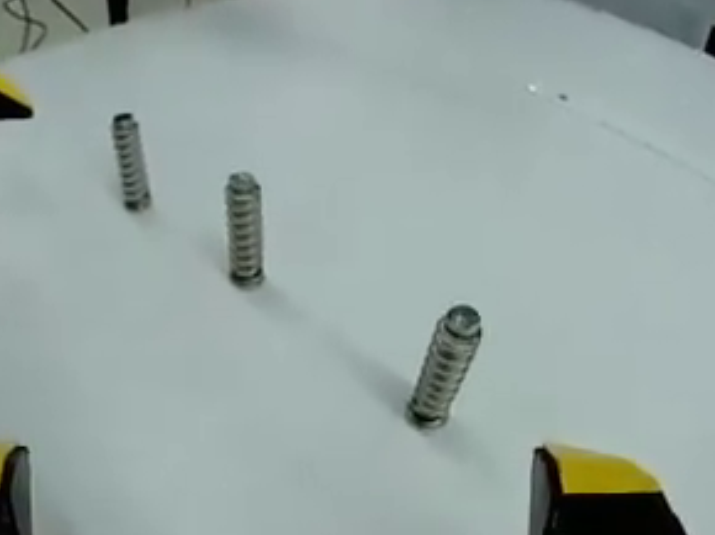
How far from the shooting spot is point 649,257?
0.303 meters

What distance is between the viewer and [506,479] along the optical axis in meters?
0.186

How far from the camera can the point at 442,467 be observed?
0.619 ft

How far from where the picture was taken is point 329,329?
0.236 meters

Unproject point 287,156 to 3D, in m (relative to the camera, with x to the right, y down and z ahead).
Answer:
(-0.047, -0.076, 0.351)

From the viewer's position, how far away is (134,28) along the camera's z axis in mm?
576

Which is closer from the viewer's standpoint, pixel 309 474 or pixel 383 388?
pixel 309 474

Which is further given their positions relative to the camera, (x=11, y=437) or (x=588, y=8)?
(x=588, y=8)

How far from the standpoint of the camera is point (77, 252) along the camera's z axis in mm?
256

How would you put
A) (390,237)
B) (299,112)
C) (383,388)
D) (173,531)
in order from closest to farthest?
(173,531), (383,388), (390,237), (299,112)

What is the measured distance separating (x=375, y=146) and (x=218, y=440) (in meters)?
0.250

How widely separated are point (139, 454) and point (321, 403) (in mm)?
75

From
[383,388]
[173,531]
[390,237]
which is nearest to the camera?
[173,531]

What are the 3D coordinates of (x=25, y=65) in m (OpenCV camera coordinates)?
(-0.369, -0.229, 0.472)

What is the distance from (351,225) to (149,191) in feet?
0.408

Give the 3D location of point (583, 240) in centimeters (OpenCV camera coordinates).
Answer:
(14.3, -1.5, 30.8)

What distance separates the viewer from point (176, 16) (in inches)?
24.56

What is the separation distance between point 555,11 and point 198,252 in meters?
0.913

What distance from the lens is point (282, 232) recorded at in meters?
0.285

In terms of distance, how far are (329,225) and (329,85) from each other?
8.46 inches

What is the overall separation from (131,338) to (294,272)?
88mm

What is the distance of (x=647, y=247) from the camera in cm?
31.0

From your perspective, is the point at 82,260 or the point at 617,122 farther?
the point at 617,122
